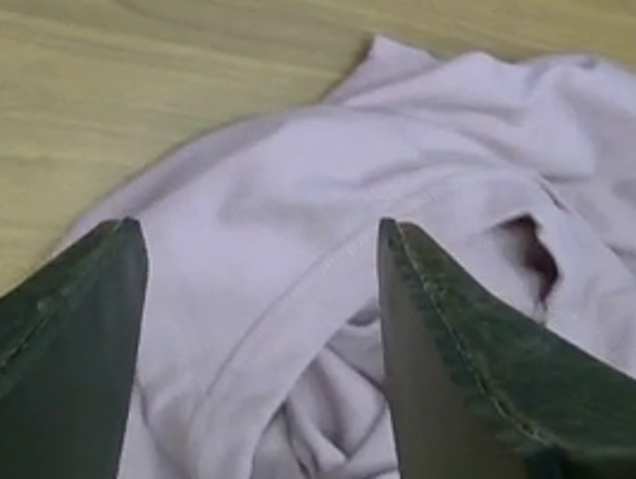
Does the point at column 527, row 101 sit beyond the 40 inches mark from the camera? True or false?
False.
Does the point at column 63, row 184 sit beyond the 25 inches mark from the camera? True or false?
False.
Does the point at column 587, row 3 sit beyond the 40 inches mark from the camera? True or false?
False.
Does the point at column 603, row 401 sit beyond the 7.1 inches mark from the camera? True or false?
False.
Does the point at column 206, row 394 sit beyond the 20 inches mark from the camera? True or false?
False.
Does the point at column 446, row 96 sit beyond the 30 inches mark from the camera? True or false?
False.
